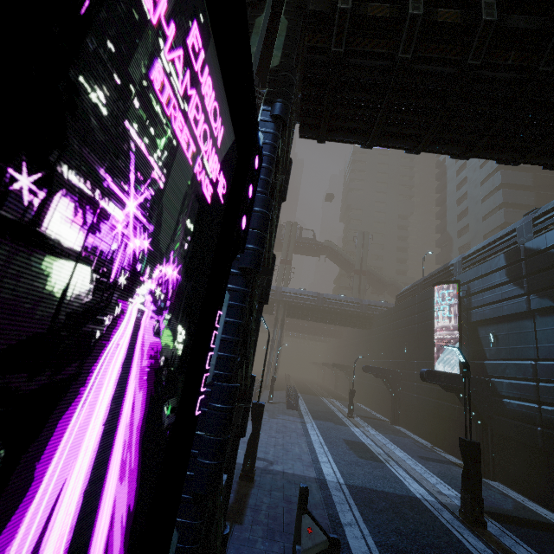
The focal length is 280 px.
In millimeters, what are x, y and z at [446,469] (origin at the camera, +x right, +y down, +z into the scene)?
(8973, 10212, 14688)

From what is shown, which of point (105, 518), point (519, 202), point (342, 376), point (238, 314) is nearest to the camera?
point (105, 518)

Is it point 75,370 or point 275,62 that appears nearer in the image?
point 75,370

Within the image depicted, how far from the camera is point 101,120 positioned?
0.79 meters

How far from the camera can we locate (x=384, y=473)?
12.6 m

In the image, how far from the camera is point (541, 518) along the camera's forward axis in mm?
10531

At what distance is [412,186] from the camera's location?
7362cm

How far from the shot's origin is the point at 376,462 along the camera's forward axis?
13875 millimetres

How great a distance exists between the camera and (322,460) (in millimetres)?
12812

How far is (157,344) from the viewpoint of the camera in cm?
135

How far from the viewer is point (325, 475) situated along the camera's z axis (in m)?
11.1

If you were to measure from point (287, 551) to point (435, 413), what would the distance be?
61.3ft

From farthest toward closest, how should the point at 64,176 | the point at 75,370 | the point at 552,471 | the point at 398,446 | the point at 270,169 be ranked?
the point at 398,446 > the point at 552,471 > the point at 270,169 > the point at 75,370 > the point at 64,176

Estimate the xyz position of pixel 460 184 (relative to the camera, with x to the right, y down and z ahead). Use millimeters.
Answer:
(32269, -16173, 48594)

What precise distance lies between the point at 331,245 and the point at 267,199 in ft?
171

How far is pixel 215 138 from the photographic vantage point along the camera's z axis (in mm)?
1726

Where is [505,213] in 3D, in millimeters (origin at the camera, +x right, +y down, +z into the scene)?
(29963, -8326, 36250)

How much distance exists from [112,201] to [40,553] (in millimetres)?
1061

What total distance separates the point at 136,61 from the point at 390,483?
1496 centimetres

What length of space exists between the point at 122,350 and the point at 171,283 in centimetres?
43

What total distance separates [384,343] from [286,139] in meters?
30.9

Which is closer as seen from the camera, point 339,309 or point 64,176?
point 64,176

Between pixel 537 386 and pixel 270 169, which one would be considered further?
pixel 537 386
